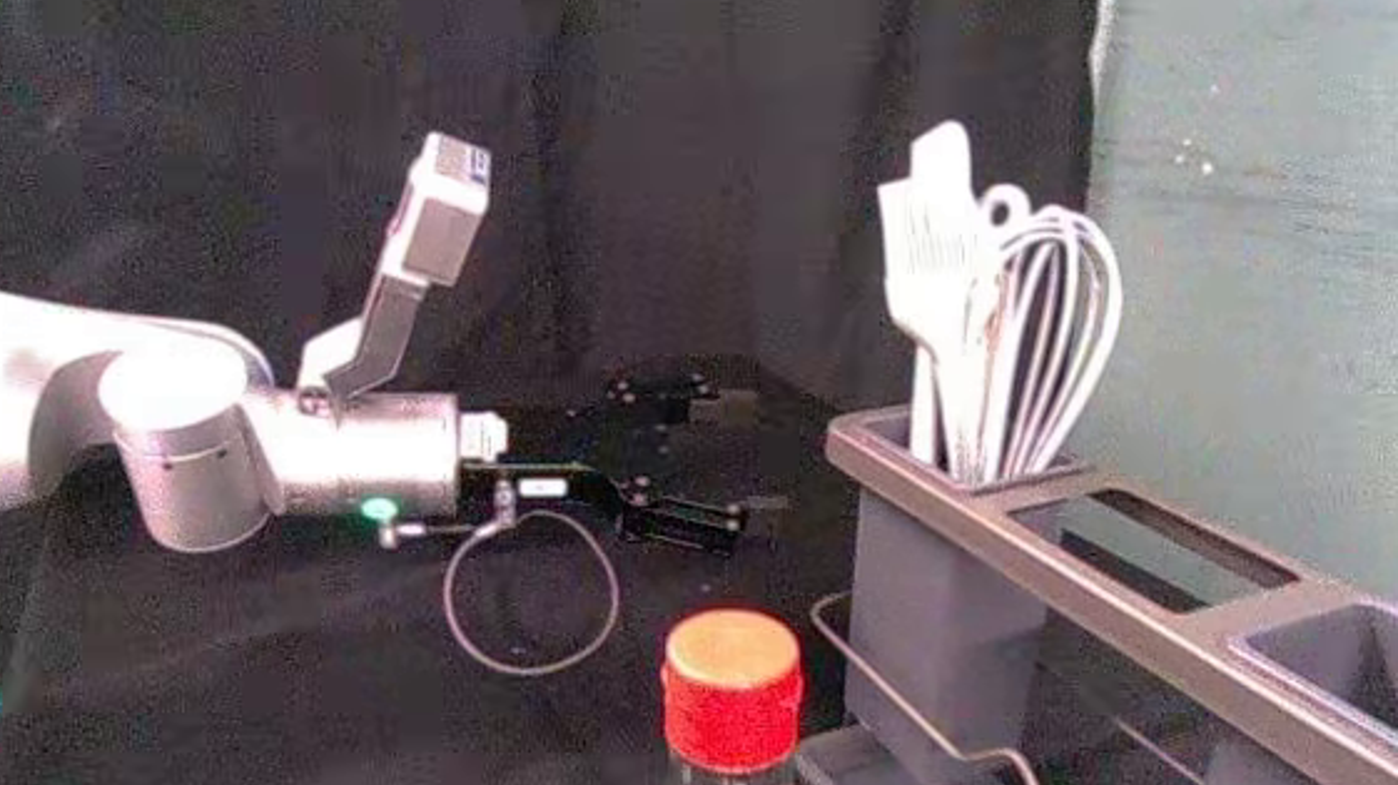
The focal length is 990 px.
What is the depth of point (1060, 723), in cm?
44.7
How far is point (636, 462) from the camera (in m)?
0.45
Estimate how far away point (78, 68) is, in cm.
70.4
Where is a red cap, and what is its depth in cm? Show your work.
Position in the image: (731, 674)
Edge pixels: (732, 609), (732, 771)
Size in the image = 771 - 609 = 162 px
Physical size ≈ 3.6 cm
Depth = focal length · physical size / size in the image = 990 · 3.6 / 162 = 22.0 cm
